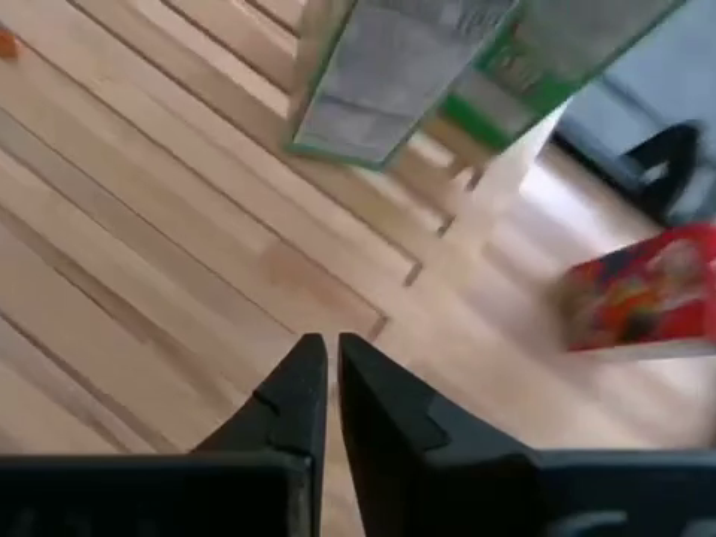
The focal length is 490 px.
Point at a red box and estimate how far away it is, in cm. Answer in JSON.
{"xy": [667, 291], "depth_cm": 30.6}
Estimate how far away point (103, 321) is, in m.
0.165
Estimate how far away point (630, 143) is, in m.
0.476
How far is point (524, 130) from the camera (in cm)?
19.3
